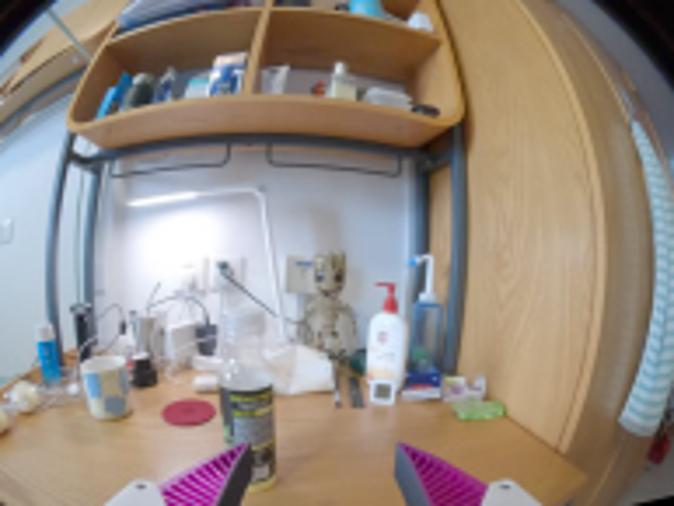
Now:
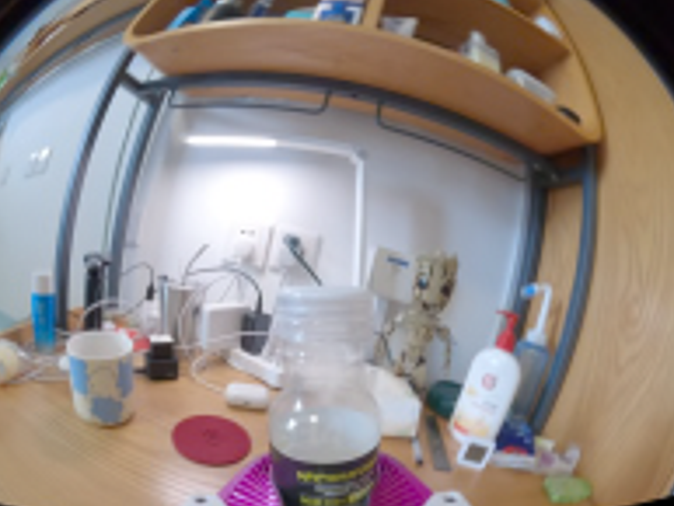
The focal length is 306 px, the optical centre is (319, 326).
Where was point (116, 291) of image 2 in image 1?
[96, 331]
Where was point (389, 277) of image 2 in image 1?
[300, 277]
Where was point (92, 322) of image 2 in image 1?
[86, 356]
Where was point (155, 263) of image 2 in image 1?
[123, 303]
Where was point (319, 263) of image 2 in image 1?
[246, 278]
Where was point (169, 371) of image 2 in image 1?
[150, 379]
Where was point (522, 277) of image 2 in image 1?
[416, 251]
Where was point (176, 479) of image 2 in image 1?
[170, 437]
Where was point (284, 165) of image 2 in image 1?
[207, 207]
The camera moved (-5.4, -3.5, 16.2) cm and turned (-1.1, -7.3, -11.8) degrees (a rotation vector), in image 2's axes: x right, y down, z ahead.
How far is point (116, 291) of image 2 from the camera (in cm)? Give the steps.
Match in image 1: (96, 331)
Lens distortion: too large to triangulate
Depth ≈ 56.6 cm
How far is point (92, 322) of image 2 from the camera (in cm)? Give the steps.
Match in image 1: (86, 356)
Lens distortion: too large to triangulate
Depth ≈ 40.2 cm
